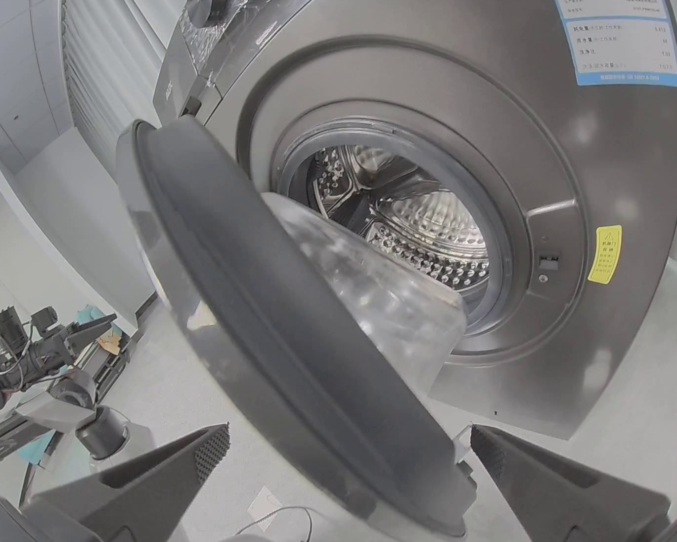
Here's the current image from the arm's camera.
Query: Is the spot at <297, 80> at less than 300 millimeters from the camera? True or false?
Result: True.
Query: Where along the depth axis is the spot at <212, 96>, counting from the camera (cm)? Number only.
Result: 26.2
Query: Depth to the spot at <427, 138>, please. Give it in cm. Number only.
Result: 18.6
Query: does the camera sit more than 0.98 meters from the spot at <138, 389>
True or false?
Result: True.
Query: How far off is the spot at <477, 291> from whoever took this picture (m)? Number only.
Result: 0.322
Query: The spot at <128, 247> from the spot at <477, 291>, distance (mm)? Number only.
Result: 3476
